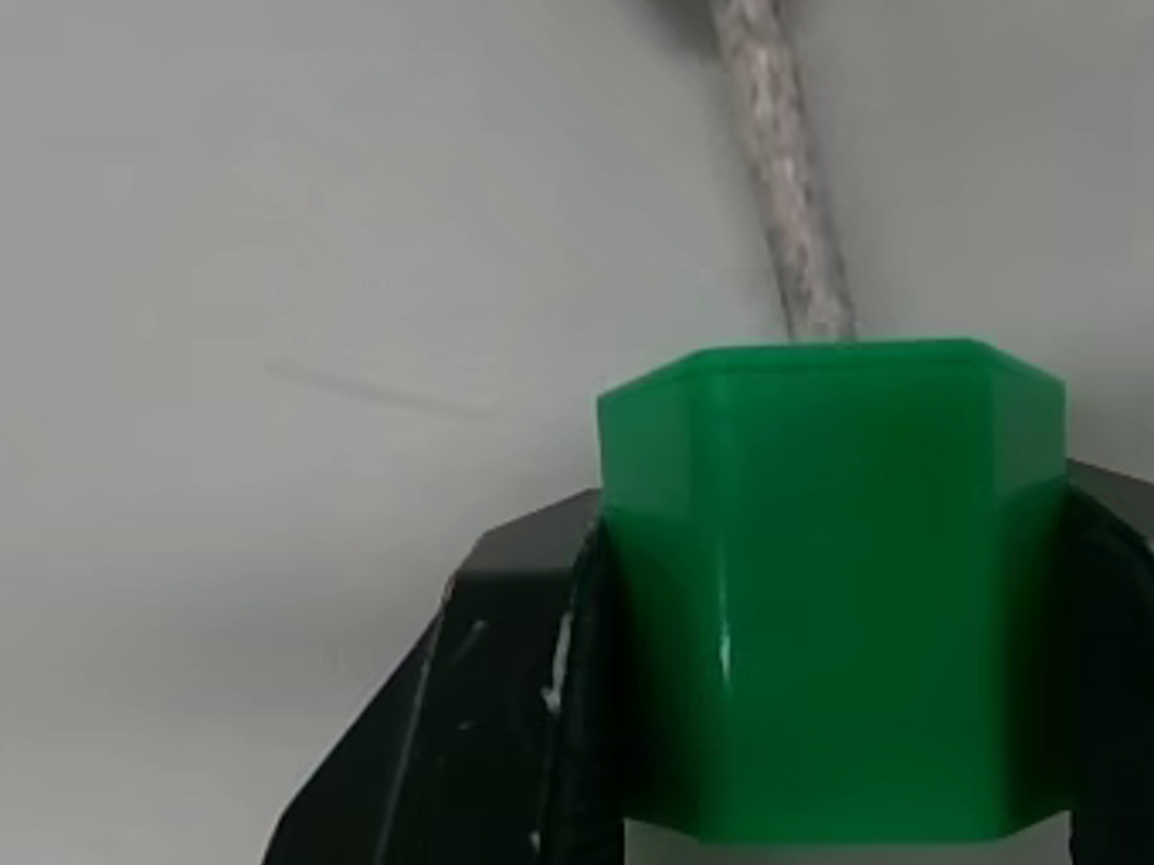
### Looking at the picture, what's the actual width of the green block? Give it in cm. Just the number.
2.7

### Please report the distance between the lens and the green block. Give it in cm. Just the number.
7.7

